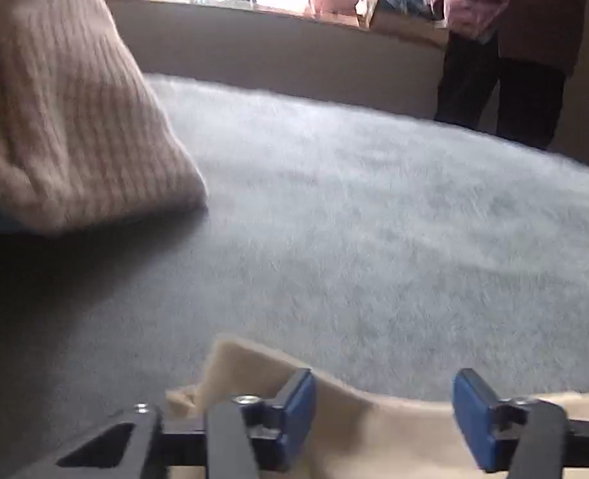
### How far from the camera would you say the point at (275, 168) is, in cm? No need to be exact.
About 53 cm.

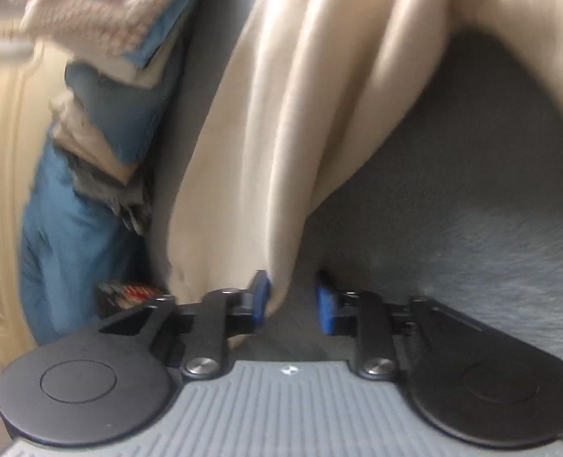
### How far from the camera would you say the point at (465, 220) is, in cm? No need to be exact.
About 10 cm.

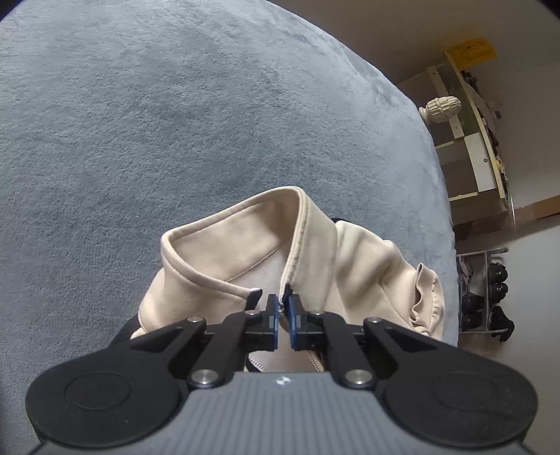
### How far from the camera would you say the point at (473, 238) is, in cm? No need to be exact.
About 128 cm.

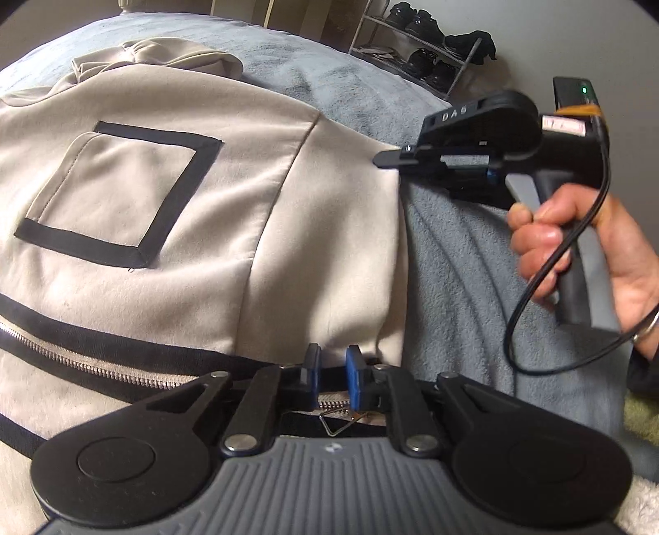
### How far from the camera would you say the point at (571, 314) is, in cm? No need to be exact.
About 14 cm.

